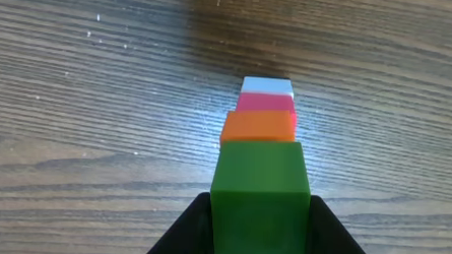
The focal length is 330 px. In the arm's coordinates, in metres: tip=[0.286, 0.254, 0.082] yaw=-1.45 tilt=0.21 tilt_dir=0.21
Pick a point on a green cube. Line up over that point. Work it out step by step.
Green cube: pixel (260, 208)
Spot straight below the gripper: (259, 212)
Offset right in the image ≈ 0.001 m
Offset up in the image ≈ 0.009 m
Image right, in the arm's axes = (cos(yaw), sin(yaw)) = (cos(-1.45), sin(-1.45)) = (0.121, -0.993)
Image up, in the arm's axes = (-sin(yaw), cos(yaw)) = (0.993, 0.121)
Move = offset right · image right + offset up · image up = 0.001 · (0.121, -0.993) + 0.009 · (0.993, 0.121) = (0.009, 0.000) m
New position = tip + move = (0.286, 0.254) + (0.009, 0.000) = (0.295, 0.254) m
Distance to move = √(0.009² + 0.000²) = 0.009 m
Already lined up (within 0.02 m)? 0.009 < 0.02, so yes
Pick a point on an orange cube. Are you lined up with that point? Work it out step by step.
Orange cube: pixel (259, 127)
Spot straight below the gripper: (259, 212)
Offset right in the image ≈ -0.001 m
Offset up in the image ≈ 0.019 m
Image right, in the arm's axes = (cos(yaw), sin(yaw)) = (cos(-1.45), sin(-1.45)) = (0.121, -0.993)
Image up, in the arm's axes = (-sin(yaw), cos(yaw)) = (0.993, 0.121)
Move = offset right · image right + offset up · image up = -0.001 · (0.121, -0.993) + 0.019 · (0.993, 0.121) = (0.019, 0.003) m
New position = tip + move = (0.286, 0.254) + (0.019, 0.003) = (0.305, 0.257) m
Distance to move = √(0.019² + 0.003²) = 0.019 m
Lined up (within 0.02 m)? 0.019 < 0.02, so yes
